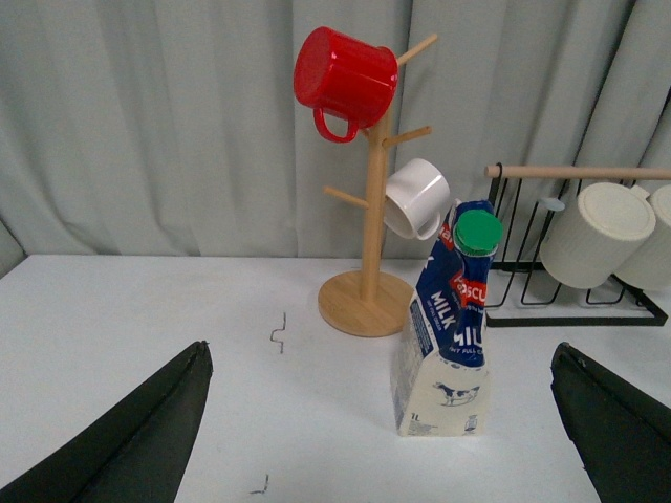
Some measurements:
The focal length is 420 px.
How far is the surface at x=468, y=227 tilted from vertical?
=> 61 degrees
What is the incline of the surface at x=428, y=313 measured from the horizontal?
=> 52 degrees
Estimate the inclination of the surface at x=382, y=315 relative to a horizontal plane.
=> 3 degrees
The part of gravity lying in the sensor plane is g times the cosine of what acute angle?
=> 31 degrees
